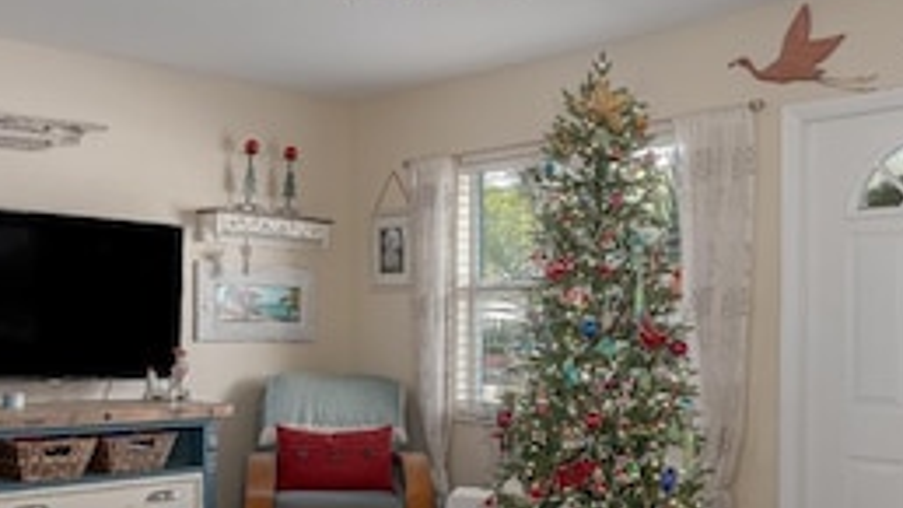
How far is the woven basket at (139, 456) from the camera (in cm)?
486.9
